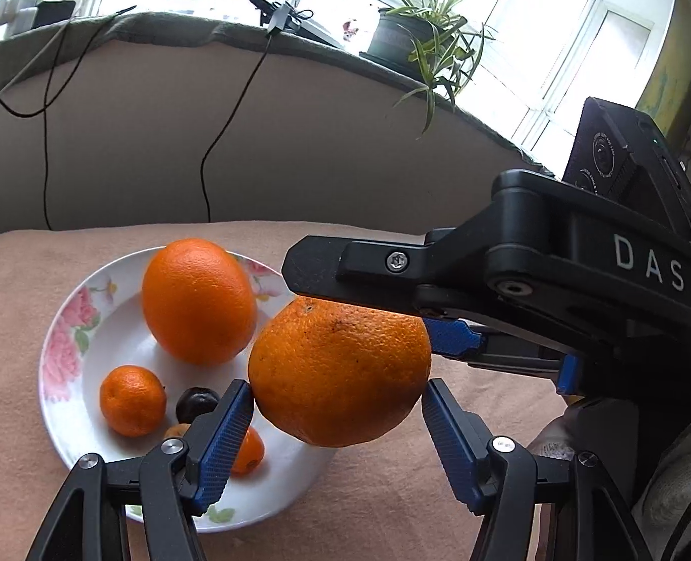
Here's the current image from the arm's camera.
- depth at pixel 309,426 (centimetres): 9.5
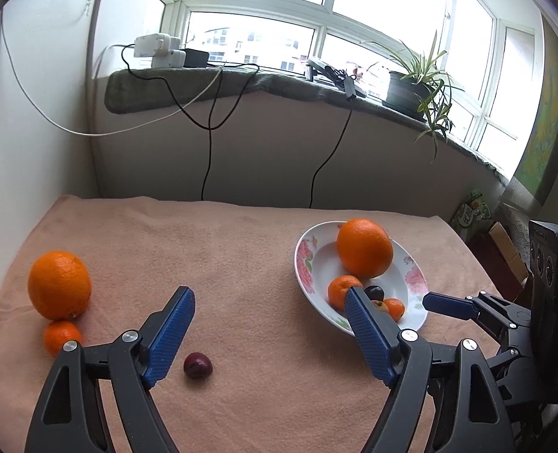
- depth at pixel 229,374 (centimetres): 16.2
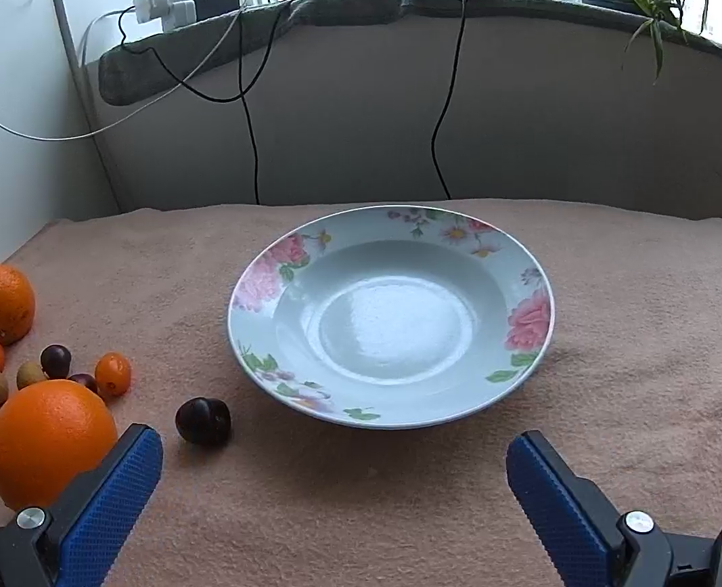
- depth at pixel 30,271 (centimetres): 35.5
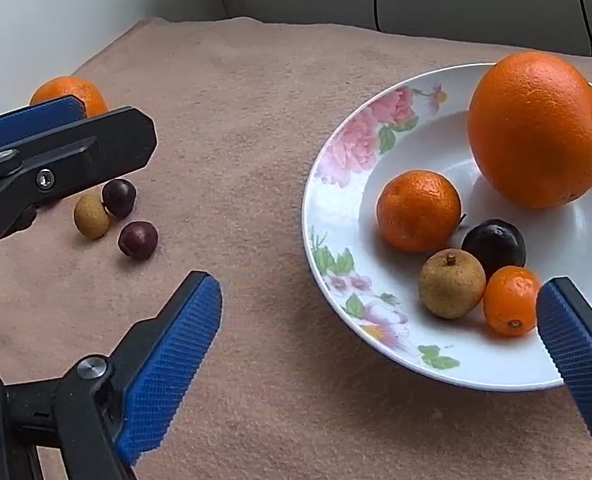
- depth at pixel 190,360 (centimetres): 10.1
